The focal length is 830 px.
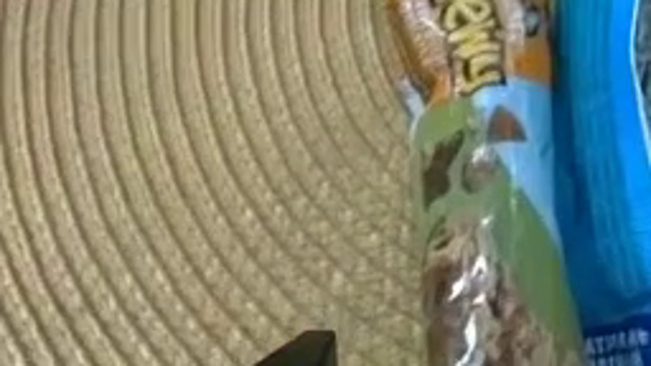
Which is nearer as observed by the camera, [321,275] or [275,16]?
[321,275]

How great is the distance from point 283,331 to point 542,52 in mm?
75

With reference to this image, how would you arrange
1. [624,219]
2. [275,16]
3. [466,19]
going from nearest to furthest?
[624,219] → [466,19] → [275,16]

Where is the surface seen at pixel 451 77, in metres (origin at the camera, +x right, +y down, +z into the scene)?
(0.024, -0.020, 0.158)

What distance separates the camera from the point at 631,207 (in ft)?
0.459

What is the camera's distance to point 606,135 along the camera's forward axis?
14.6 centimetres

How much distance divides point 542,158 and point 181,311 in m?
0.076

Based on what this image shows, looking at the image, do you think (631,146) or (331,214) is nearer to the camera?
(631,146)

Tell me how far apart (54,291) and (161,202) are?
0.027 m

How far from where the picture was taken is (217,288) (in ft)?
0.548

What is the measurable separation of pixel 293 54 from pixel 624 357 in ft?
0.310

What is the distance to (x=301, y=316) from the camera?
0.537 feet

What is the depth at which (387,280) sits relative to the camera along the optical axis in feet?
0.541

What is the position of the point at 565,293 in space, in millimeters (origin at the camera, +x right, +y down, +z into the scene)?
(43, 20, 143)

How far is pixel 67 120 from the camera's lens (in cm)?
18.2

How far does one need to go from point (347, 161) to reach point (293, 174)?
1.1cm

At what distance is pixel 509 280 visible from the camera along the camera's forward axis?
0.141 m

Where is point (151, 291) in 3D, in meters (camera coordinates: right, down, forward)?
(-0.034, 0.022, 0.168)

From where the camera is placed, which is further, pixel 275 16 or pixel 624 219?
pixel 275 16

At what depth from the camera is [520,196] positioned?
0.145 meters

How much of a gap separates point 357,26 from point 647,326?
0.091 m

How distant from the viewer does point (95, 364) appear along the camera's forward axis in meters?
0.163

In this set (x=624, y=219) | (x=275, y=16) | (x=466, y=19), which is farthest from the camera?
(x=275, y=16)
